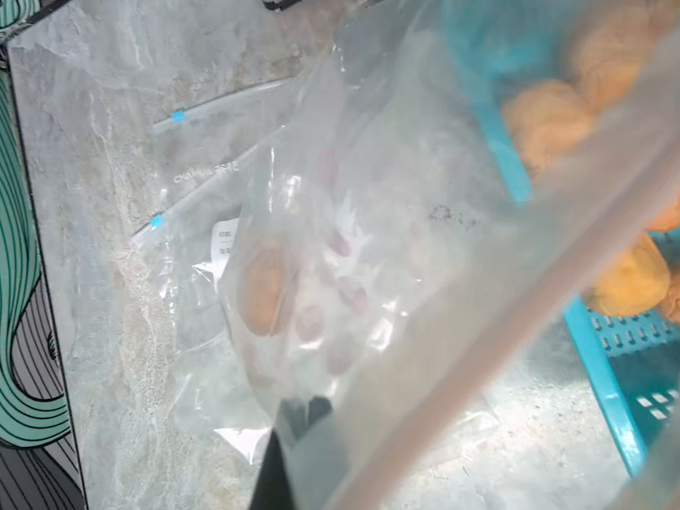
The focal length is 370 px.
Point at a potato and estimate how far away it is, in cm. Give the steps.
Location: (549, 119)
Opposite edges: (524, 91), (565, 150)
Size in the image = √((565 − 524)² + (150 − 91)²) = 72 px
True size ≈ 5.6 cm
Distance from the camera = focal length × true size ÷ size in the image = 370 × 5.6 ÷ 72 = 28.8 cm
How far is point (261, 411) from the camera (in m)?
0.381
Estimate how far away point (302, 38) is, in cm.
40.9
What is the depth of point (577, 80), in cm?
29.8
